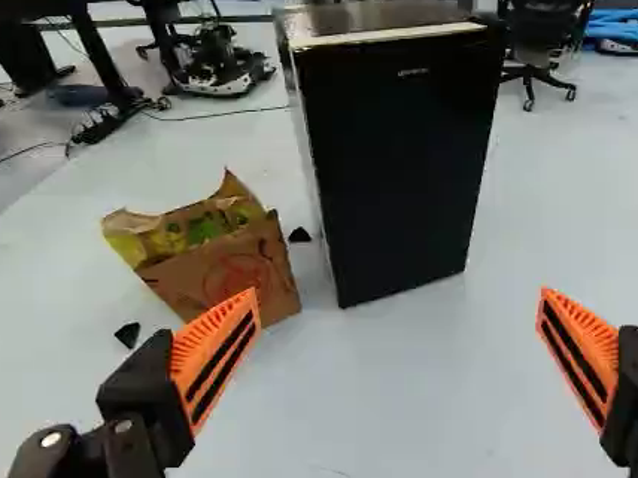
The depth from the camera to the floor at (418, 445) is 84.1 cm.
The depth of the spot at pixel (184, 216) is 122.7 cm.
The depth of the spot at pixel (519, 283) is 110.5 cm.
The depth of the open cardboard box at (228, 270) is 106.3 cm.
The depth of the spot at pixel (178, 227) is 123.8 cm.
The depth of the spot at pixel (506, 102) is 211.1 cm.
